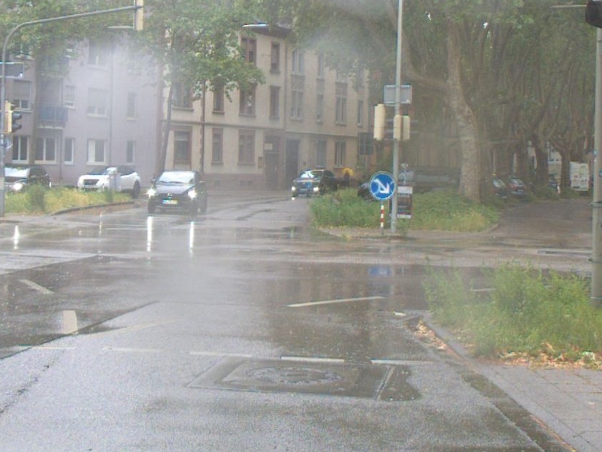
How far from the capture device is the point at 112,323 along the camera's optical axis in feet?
34.5

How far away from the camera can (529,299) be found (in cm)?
1116

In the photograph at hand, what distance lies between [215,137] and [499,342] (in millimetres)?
69654

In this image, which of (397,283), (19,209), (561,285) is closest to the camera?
(561,285)

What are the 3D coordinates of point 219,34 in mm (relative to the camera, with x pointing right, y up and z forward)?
(-4912, 10866, 67712)

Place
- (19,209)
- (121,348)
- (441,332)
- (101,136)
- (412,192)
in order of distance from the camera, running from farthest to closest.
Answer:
(101,136) → (19,209) → (412,192) → (441,332) → (121,348)

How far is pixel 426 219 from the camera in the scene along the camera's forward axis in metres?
32.6

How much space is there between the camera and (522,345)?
9566mm

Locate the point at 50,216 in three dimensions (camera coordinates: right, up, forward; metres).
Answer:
(-7.42, 0.27, 33.66)

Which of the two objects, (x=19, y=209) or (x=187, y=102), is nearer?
(x=19, y=209)

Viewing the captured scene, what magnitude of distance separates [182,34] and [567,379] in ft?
182

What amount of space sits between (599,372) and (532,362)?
680 mm

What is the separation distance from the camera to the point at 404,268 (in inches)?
1088

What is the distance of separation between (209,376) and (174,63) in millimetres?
56932

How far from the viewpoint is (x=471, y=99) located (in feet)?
146

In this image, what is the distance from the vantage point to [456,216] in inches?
1301

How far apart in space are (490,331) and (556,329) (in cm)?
77

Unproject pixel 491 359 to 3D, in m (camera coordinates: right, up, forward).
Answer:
(1.52, -1.02, 9.35)

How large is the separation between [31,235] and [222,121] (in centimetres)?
4479

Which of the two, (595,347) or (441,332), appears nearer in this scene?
(595,347)

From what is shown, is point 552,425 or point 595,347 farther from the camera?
point 595,347

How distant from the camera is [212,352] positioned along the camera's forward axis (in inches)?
362

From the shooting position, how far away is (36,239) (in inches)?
1173
